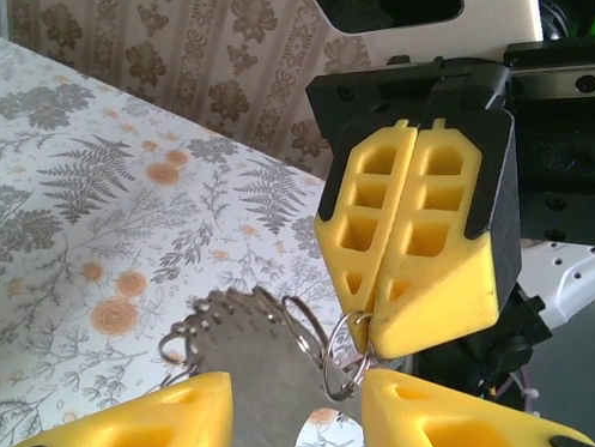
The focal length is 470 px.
distance camera to the spot at [14, 173] ... 19.7 inches
depth separation the spot at [322, 206] to the spot at [68, 128] ... 17.3 inches
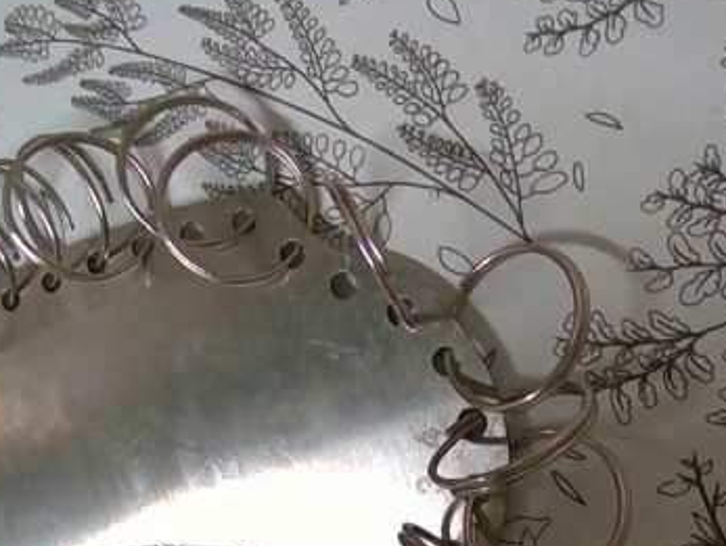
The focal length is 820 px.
distance camera to the spot at [157, 427] ... 5.2 inches
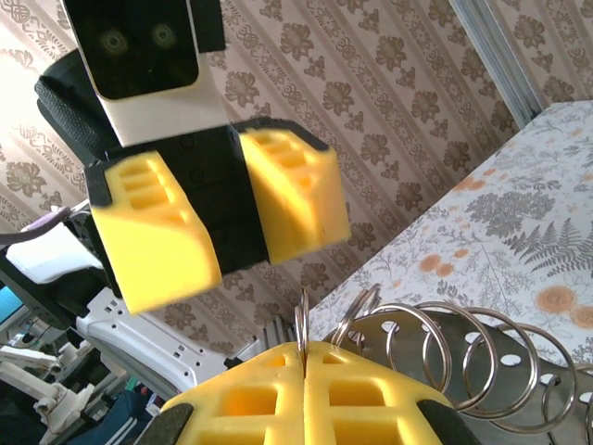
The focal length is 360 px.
distance camera to the spot at [497, 170] ... 27.4 inches
